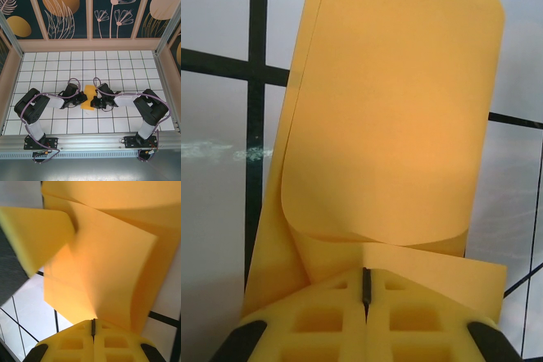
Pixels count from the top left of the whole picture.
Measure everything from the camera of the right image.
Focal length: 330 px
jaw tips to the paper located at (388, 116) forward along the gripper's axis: 1 inch
